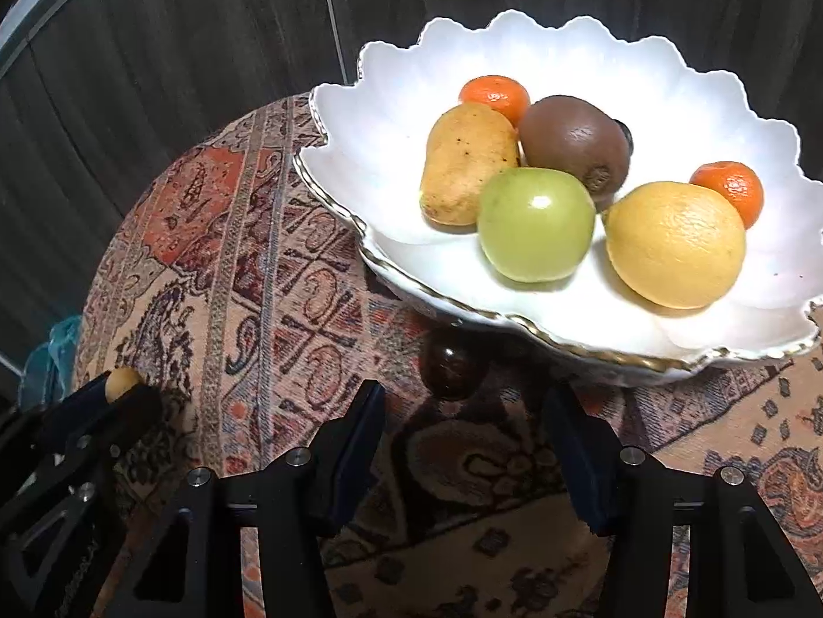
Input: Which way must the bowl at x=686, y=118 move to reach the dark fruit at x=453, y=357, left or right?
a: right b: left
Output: b
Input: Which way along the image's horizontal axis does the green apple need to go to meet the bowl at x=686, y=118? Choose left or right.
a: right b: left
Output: a
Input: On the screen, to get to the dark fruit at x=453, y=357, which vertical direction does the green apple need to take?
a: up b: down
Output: b
